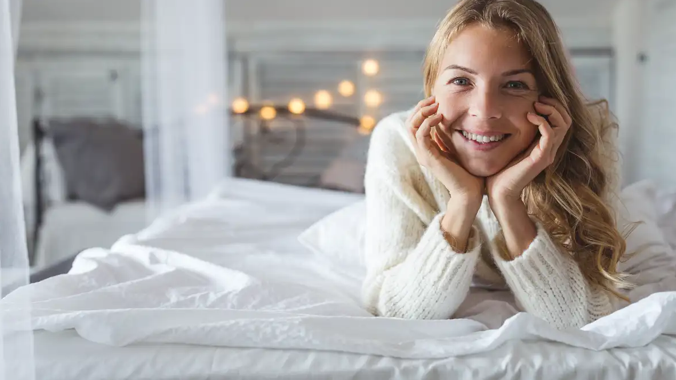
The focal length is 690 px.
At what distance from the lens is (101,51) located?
407 cm

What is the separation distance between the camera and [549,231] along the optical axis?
113cm

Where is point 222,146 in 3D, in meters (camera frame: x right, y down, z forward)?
(-0.45, -0.17, 2.71)

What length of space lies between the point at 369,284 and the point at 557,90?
1.41 ft

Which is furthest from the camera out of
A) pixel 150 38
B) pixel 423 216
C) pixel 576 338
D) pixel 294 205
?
pixel 150 38

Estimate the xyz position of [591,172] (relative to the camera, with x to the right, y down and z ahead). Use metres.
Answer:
(0.41, -0.03, 1.13)

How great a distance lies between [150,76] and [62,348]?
5.96 ft

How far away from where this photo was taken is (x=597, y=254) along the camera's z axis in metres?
1.09

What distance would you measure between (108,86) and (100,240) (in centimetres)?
116

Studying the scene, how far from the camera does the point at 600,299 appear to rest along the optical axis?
1.09 meters

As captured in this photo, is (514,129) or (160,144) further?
(160,144)

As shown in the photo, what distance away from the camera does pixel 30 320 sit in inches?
33.0

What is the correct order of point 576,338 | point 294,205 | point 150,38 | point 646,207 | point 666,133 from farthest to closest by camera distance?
point 666,133 → point 150,38 → point 294,205 → point 646,207 → point 576,338

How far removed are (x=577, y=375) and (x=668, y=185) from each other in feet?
10.4

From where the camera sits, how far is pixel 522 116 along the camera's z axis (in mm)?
1034

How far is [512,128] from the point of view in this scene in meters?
1.04

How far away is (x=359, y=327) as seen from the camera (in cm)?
97

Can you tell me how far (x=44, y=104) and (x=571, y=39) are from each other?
3.14 metres

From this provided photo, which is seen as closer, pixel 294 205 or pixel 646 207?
pixel 646 207

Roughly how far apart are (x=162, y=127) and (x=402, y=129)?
1414mm

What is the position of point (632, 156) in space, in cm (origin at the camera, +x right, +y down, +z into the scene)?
(172, -19, 404)

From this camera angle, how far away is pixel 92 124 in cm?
362
